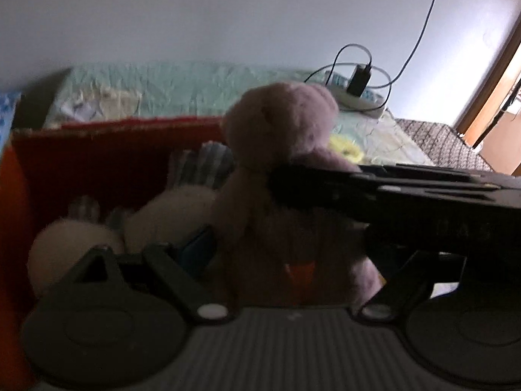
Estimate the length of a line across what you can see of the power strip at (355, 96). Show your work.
Physical size ≈ 15.1 cm
Edges: (328, 84), (384, 110)
Size in pixels = √((384 − 328)² + (110 − 84)²) = 62 px
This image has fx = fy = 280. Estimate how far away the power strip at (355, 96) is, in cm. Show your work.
Distance = focal length × physical size ÷ size in pixels = 280 × 15.1 ÷ 62 = 68.2 cm
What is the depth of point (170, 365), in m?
0.041
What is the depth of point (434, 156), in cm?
94.2
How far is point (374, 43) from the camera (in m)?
0.756
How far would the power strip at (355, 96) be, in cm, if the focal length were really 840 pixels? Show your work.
Distance = focal length × physical size ÷ size in pixels = 840 × 15.1 ÷ 62 = 204.6 cm
